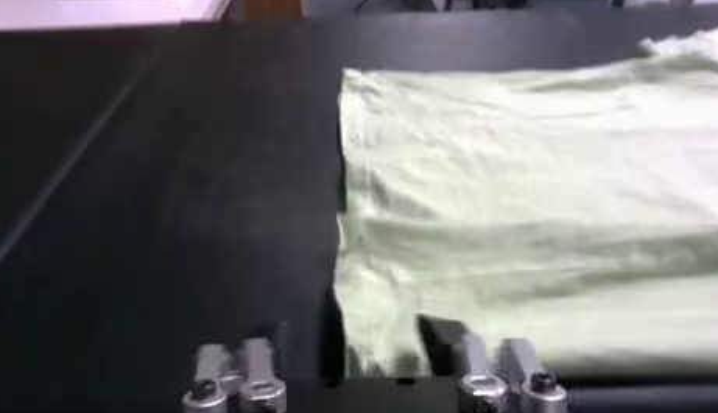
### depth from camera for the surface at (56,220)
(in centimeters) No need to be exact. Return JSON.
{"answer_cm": 33}

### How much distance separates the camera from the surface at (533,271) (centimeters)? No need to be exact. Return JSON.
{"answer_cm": 29}

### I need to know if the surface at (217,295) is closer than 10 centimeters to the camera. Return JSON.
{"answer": false}

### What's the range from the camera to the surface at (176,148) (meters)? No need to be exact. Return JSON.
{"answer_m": 0.41}

